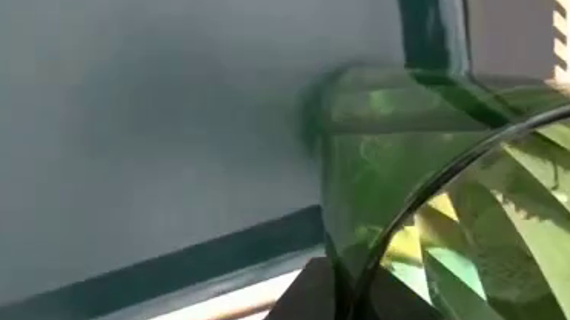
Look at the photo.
Say the depth of the surface at x=19, y=308. Report lengths in millimeters. No need to be exact.
Answer: 218 millimetres
how far is the surface at x=263, y=203 from the surface at x=34, y=40 in real life
Report lengths in millimeters. No need to be exact.
Answer: 118 millimetres
Looking at this photo, what's the depth of the surface at x=34, y=40? Report lengths in millimeters. No need to be exact.
Answer: 197 millimetres
How far away does the surface at x=112, y=42 sit from the point where this was shot? Report lengths in millimeters. No need to be exact.
Answer: 205 millimetres
How far back from the lens is the surface at x=218, y=59? Report lengths in millimeters. No need to be exact.
Answer: 219 millimetres
Where along the depth axis is the surface at x=214, y=68, counting from the camera? Report lengths in millimeters. No need to be exact.
Answer: 219 millimetres
From the surface at x=19, y=308, how far is the surface at x=218, y=59? Report lengths in millimeters. No need to be exact.
Answer: 142 millimetres
So how far away from us is the surface at x=217, y=257 in this picture? Report lengths in millimeters. No need to be exact.
Answer: 235 millimetres
